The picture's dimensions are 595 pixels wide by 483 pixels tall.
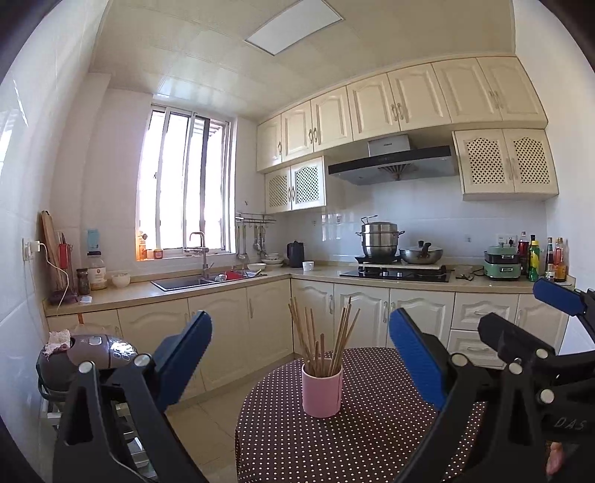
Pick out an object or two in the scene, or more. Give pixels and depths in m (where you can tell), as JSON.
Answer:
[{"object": "sink", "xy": [185, 283]}, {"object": "wok", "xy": [422, 255], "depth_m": 1.290}, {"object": "counter", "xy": [148, 292], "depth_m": 1.111}, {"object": "stove", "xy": [396, 274], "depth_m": 1.383}, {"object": "rice cooker", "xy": [81, 356]}, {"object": "steamer", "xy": [379, 239], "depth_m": 1.551}]

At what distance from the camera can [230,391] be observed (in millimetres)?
1315

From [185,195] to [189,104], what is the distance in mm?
912

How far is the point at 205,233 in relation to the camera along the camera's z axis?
199.6 centimetres

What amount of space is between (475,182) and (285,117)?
5.813 feet

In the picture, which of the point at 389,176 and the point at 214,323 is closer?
the point at 214,323

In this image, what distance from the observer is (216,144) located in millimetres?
2085

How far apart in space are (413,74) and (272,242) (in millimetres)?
2084

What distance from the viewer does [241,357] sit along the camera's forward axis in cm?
143.6

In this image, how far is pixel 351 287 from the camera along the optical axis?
1.473 meters

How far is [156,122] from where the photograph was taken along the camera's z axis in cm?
151.5

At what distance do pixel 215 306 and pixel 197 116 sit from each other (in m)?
1.798

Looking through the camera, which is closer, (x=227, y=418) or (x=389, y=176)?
(x=227, y=418)

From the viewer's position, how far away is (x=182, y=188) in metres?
1.776

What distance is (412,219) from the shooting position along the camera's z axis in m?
1.710

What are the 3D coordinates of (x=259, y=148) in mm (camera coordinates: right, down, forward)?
(-431, -1076, 2258)

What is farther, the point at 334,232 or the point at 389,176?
the point at 334,232

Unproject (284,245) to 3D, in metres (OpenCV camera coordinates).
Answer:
(-0.167, -0.042, 2.544)
